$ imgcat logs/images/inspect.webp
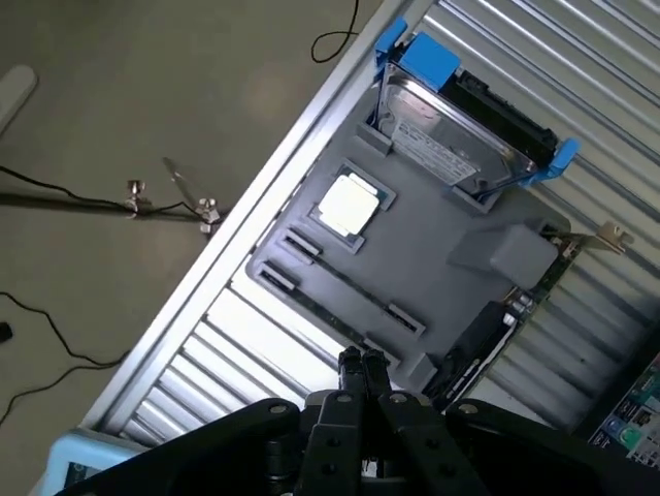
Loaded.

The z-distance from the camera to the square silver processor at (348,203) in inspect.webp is 346 mm.
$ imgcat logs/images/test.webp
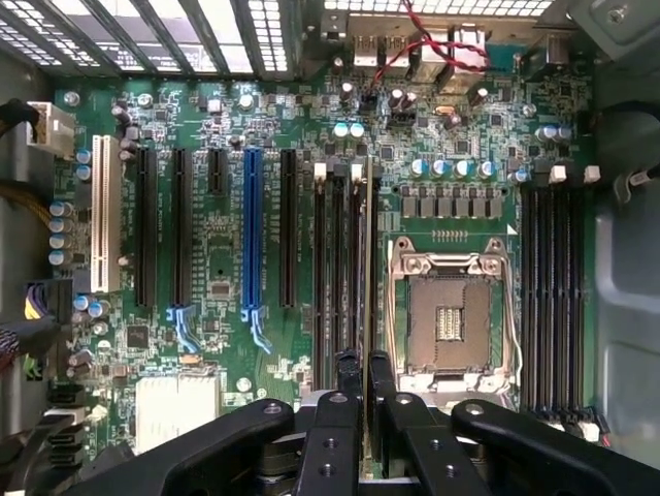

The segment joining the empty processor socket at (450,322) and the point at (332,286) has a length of 73 mm.
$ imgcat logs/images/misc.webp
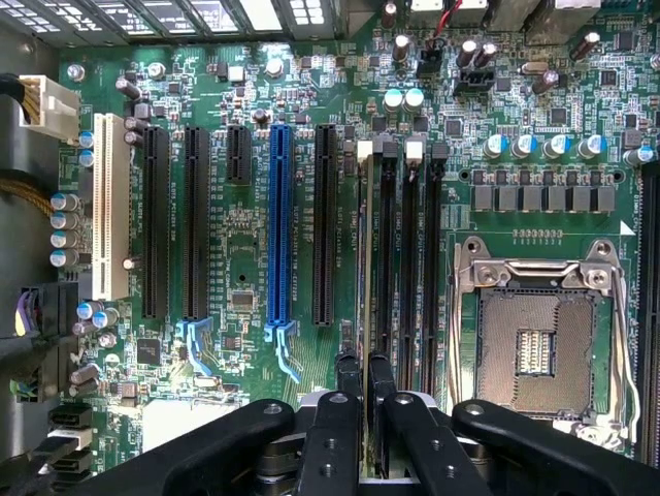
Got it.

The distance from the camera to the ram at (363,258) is 187 mm.
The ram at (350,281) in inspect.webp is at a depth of 357 mm.
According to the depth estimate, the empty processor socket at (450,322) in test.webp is 241 mm from the camera.
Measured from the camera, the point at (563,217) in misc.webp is 180 mm away.
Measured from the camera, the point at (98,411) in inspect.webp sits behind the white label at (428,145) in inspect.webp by 116 mm.
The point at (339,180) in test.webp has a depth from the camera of 230 mm.
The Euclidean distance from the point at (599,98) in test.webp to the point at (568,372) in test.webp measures 168 mm.
